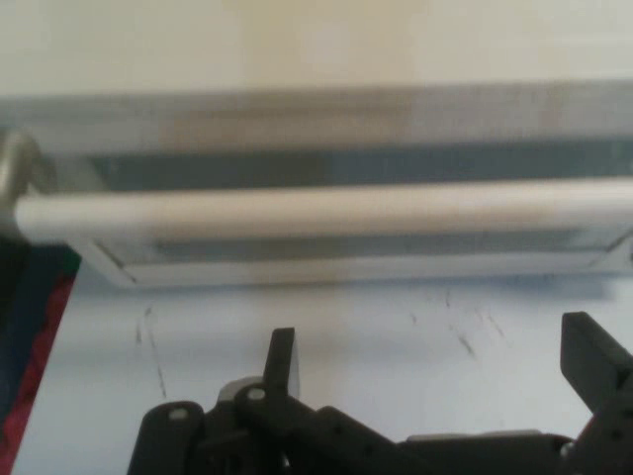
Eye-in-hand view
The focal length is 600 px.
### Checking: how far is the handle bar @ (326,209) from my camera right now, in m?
I'd say 0.269 metres.

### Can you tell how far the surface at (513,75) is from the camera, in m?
I'd say 0.275 metres.

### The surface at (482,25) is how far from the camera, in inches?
It's roughly 11.2 inches from the lens.

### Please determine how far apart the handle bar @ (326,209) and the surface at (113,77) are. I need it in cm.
They're about 11.3 centimetres apart.

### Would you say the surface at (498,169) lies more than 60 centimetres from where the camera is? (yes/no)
no

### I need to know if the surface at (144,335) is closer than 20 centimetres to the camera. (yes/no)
no

